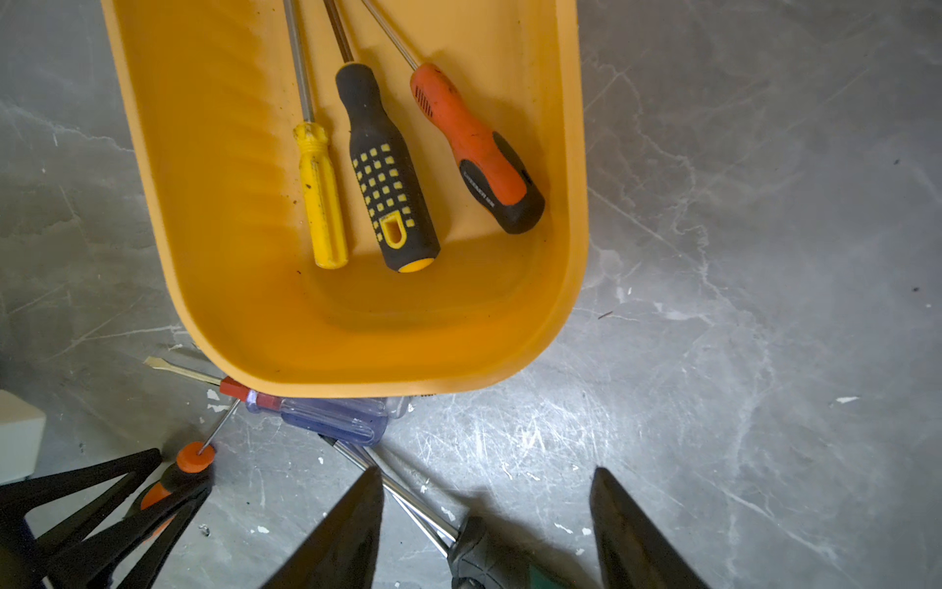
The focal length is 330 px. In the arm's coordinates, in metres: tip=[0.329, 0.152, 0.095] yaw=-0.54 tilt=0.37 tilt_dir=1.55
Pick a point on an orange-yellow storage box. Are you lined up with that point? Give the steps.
Orange-yellow storage box: at (381, 357)
Spot straight below the gripper: (509, 368)
Offset right in the picture ≈ -0.053 m
Offset up in the picture ≈ 0.017 m
Picture right, in the arm's axes = (cos(yaw), sin(yaw)) = (cos(-0.54), sin(-0.54)) = (0.858, -0.514)
Picture up, in the arm's axes = (-sin(yaw), cos(yaw)) = (0.514, 0.858)
Move = offset right × picture right + offset up × picture up = -0.053 × (0.858, -0.514) + 0.017 × (0.514, 0.858) = (-0.037, 0.042) m
New position = tip + move = (0.329, 0.152) + (-0.037, 0.042) = (0.292, 0.194) m
Distance to move = √((-0.037)² + 0.042²) = 0.056 m
Lined up (within 0.02 m)? 0.056 ≥ 0.02, so no
